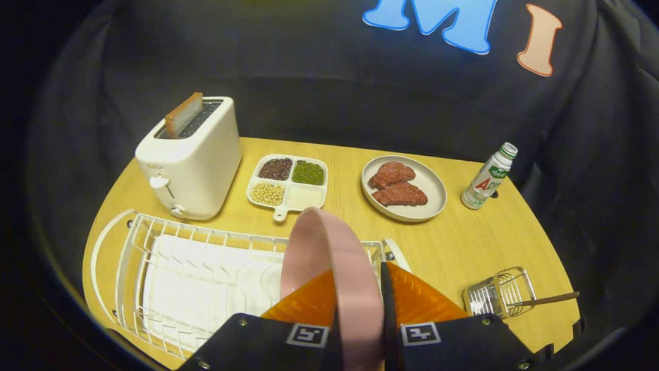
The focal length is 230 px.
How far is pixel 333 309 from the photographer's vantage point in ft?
0.297

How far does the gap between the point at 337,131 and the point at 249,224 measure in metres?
0.389

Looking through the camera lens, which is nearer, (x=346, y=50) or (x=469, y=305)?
(x=469, y=305)

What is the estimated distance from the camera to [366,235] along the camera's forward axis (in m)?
0.415

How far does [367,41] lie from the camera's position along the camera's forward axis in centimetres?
44.8

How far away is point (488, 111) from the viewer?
56.2cm

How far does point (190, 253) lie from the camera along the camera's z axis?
32.5cm

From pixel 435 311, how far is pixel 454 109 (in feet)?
2.196

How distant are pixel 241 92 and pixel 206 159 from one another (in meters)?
0.311

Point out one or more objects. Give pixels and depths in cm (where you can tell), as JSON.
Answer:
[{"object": "pink plate", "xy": [327, 264]}, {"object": "small white bottle", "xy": [489, 176], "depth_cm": 41.5}, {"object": "small wire basket", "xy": [500, 292]}, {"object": "white toaster", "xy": [192, 158], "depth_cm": 29.2}, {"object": "spoon", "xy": [550, 298]}, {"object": "wooden table", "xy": [475, 242], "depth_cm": 41.0}]

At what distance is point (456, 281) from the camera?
0.337m

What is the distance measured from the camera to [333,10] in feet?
1.268

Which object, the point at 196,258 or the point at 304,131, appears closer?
the point at 196,258

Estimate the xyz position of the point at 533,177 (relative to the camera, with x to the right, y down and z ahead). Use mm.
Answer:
(858, -27, 702)

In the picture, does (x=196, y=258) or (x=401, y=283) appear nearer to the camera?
(x=401, y=283)

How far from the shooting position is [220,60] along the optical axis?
0.463m

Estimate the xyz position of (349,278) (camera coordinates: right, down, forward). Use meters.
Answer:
(0.008, 0.050, 0.101)

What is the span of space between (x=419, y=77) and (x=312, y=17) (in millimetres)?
331
